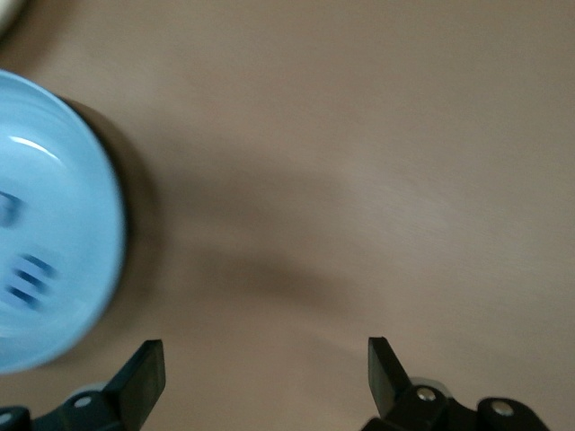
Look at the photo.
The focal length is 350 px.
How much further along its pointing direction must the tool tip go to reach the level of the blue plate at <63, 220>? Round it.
About 9 centimeters.

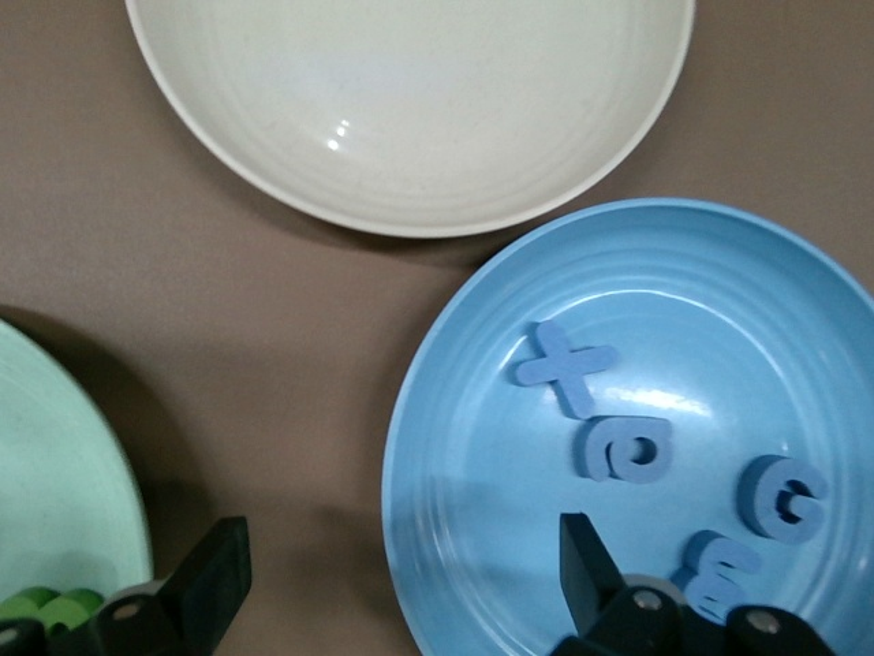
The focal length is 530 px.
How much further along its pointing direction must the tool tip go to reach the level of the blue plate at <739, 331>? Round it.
About 5 centimeters.

